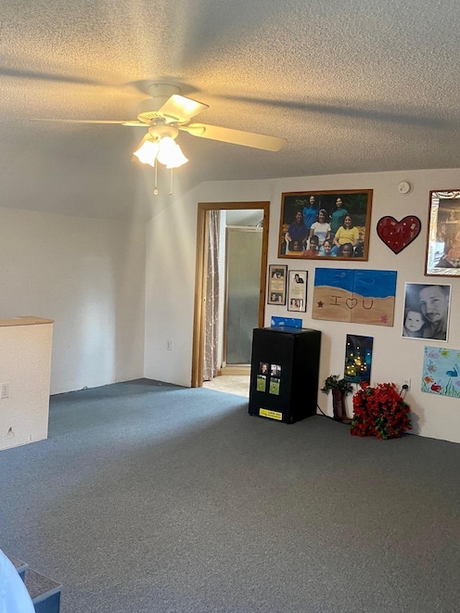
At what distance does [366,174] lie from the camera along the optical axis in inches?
196

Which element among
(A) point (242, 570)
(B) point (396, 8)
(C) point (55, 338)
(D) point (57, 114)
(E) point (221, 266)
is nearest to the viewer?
(B) point (396, 8)

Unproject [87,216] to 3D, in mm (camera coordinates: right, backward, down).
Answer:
(-1468, -5846, -925)

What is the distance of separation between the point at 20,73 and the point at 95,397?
3.58m

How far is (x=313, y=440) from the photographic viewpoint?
4.51 m

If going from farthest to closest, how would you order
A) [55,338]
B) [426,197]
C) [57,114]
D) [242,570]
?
[55,338] → [426,197] → [57,114] → [242,570]

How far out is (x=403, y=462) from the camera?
408 cm

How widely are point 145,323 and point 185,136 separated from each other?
3.12 meters

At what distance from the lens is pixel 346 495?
3.44 metres

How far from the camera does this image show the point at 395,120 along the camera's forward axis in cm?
327

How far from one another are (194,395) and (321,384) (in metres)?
1.38

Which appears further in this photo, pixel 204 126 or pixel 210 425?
pixel 210 425

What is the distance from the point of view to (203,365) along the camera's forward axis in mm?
6319

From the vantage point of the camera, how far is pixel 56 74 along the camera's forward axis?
2.74 metres

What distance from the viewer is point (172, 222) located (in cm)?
633

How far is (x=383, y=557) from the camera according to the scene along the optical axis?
8.95ft

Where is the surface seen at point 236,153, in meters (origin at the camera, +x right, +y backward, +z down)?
(0.05, -4.39, -1.18)

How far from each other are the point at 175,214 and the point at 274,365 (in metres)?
2.23

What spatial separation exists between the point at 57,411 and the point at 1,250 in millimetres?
1535

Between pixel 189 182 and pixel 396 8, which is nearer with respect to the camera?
pixel 396 8

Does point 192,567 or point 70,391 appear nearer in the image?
point 192,567

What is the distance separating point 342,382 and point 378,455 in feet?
3.32

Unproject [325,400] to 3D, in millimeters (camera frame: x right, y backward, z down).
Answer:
(901, -5280, 881)
